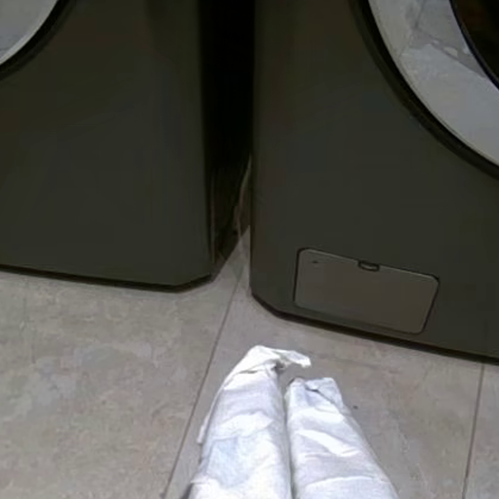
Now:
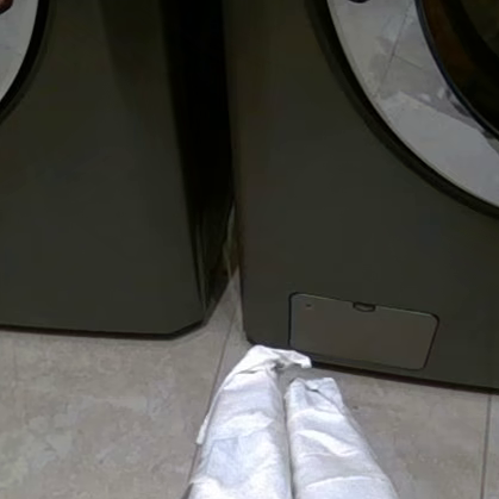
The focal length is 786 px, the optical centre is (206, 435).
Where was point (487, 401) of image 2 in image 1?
[480, 369]
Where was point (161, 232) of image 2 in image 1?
[179, 179]
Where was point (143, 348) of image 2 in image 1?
[151, 298]
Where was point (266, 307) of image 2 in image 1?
[272, 266]
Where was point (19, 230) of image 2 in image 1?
[41, 168]
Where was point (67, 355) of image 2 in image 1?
[77, 300]
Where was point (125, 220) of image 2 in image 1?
[145, 165]
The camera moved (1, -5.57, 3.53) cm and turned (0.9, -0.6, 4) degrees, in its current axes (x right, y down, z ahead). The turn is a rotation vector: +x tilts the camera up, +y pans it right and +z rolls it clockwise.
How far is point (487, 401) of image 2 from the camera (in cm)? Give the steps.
Same point in image 1: (480, 369)
Lens distortion: small
Corrected for the turn = (480, 369) rotated by (-0.9, 0.6, -4) degrees = (484, 362)
Parallax in y = 362 − 401 = -39 px
Pixels from centre = 362 − 435 = -73 px
Depth = (focal length × move down − pixels from centre × move ahead) / parallax = (786 × (-5.57) − (-73) × 3.53) / (-39) = (-4378.02 − (-257.69)) / (-39) = -4120.33 / (-39) = 105.6 cm
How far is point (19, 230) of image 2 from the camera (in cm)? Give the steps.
Same point in image 1: (41, 168)
Lens distortion: small
Corrected for the turn = (41, 168) rotated by (-0.9, 0.6, -4) degrees = (33, 194)
Parallax in y = 194 − 230 = -36 px
Pixels from centre = 194 − 435 = -241 px
Depth = (focal length × move down − pixels from centre × move ahead) / parallax = (786 × (-5.57) − (-241) × 3.53) / (-36) = (-4378.02 − (-850.73)) / (-36) = -3527.29 / (-36) = 98.0 cm
